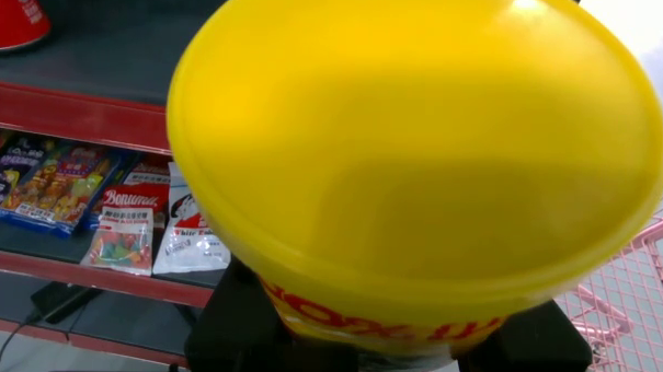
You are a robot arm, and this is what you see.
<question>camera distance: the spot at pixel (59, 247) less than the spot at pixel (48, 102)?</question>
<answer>no</answer>
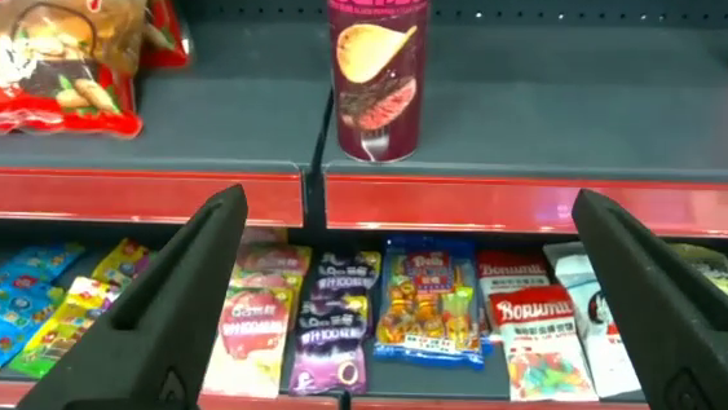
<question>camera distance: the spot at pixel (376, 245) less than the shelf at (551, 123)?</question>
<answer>no</answer>
